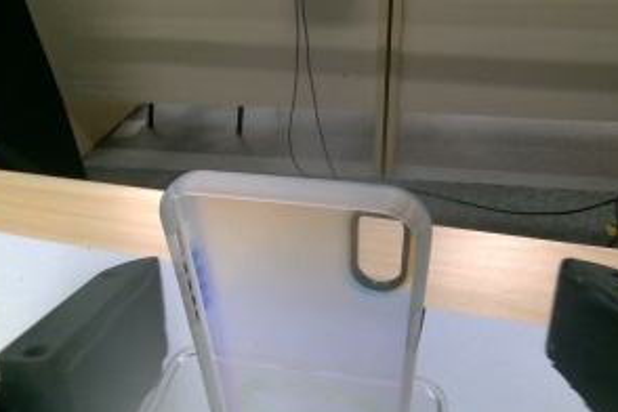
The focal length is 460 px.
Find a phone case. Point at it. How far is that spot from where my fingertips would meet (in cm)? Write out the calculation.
Where the fingertips would meet: at (352, 278), depth ≈ 11.2 cm
Phone case: at (303, 310), depth ≈ 14.3 cm
Forward = object depth - fingertip depth = 14.3 - 11.2 = 3.1 cm
Right of the fingertips ≈ -1.3 cm
Down from the fingertips ≈ 1.2 cm
Total distance = √(forward² + right² + down²) = √(3.1² + (-1.3)² + 1.2²) = 3.6 cm
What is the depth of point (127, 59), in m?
1.42
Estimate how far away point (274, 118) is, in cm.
194.1
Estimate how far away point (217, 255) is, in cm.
13.4
